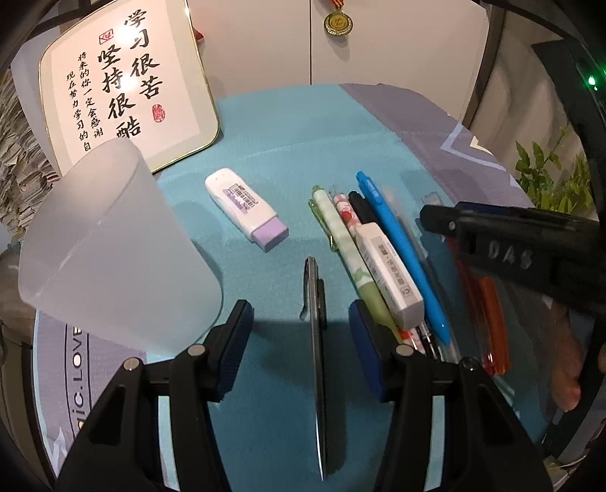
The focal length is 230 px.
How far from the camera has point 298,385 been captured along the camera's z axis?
0.340 feet

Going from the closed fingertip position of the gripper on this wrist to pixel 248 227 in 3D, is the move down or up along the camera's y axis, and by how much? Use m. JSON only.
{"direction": "up", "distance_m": 0.047}

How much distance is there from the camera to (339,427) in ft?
0.296

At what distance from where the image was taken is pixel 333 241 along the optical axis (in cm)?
14.5

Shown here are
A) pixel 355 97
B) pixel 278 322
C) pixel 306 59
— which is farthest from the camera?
pixel 306 59

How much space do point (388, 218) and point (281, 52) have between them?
0.481 m

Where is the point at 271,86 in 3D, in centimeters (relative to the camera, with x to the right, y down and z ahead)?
(-7.6, -37.7, 44.6)

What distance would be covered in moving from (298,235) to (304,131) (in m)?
0.134

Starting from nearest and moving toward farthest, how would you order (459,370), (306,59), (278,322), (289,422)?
(459,370)
(289,422)
(278,322)
(306,59)

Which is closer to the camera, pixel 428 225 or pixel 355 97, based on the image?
pixel 428 225

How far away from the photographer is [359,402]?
98 millimetres

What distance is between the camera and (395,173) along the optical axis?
0.187 m

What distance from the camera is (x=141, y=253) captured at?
6.1cm

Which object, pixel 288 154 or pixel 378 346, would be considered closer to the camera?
pixel 378 346

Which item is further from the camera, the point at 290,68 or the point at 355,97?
the point at 290,68

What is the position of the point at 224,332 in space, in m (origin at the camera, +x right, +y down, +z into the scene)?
(-0.034, 0.036, 0.089)

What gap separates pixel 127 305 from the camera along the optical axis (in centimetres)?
6.2

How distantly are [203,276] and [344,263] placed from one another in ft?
0.270

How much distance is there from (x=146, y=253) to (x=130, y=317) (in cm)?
2.9

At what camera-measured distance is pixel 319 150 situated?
20.3 centimetres

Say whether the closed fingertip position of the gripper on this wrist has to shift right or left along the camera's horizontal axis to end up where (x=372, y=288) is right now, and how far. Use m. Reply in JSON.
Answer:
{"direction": "right", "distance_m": 0.037}

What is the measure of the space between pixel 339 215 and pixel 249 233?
61 mm

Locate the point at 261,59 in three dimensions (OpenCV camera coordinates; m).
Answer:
(-0.095, -0.414, 0.383)

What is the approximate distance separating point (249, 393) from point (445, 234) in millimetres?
145

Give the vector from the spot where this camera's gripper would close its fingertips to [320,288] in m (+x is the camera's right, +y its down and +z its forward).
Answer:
(0.010, -0.011, 0.000)

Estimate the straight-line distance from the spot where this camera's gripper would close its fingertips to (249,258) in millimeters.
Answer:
46

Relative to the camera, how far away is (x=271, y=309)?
12.7cm
